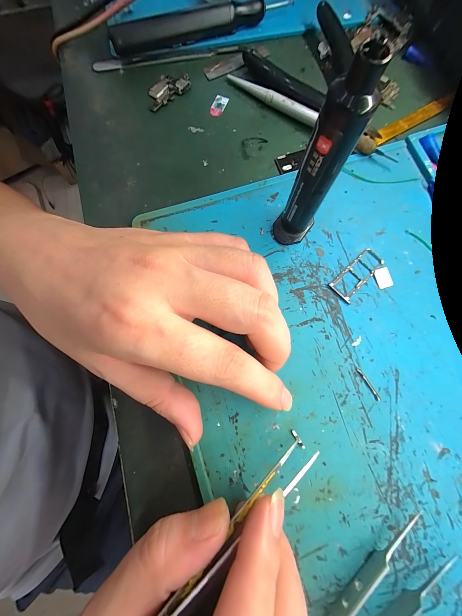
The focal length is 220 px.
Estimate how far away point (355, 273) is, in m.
0.141
